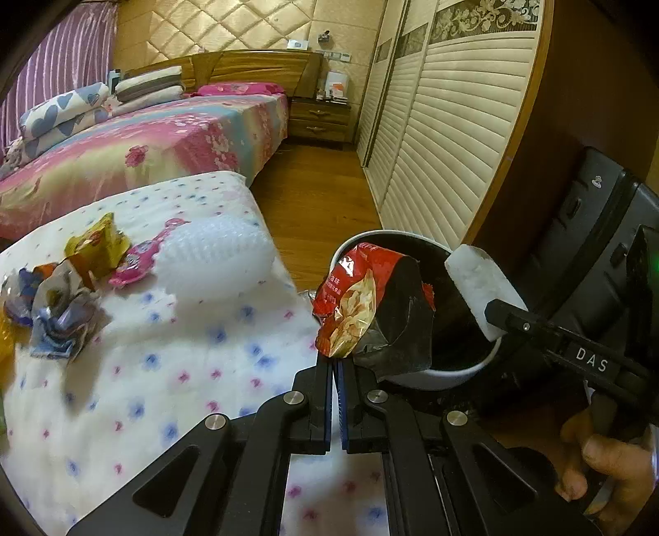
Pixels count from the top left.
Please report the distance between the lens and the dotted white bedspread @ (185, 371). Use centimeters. 14.4 cm.
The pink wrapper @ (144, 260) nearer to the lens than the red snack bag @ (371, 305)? Nope
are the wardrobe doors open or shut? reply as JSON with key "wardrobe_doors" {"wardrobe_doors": "shut"}
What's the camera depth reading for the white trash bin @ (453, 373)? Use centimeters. Roughly 20.0 cm.
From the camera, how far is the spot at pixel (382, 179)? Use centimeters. Around 145.9 cm.
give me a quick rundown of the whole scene A bedroom with a bed by the far wall, a nightstand beside it and a cream louvered wardrobe on the right. Up close, a black gripper holds a crumpled red and gold wrapper by a white bin with a dark inside, next to a white star-patterned cloth with more crumpled wrappers and a clear bumpy plastic item on it. A second gripper marked DAS is held by a hand on the right, gripping something white.
